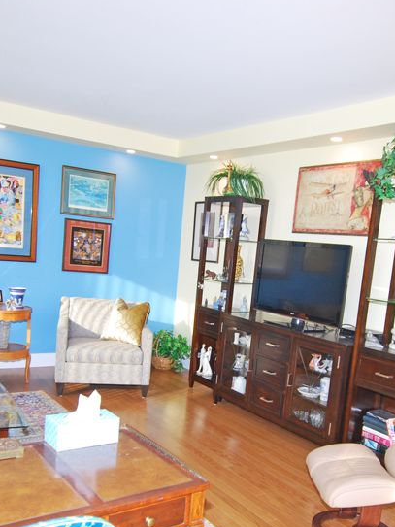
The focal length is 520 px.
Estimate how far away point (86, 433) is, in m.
1.732
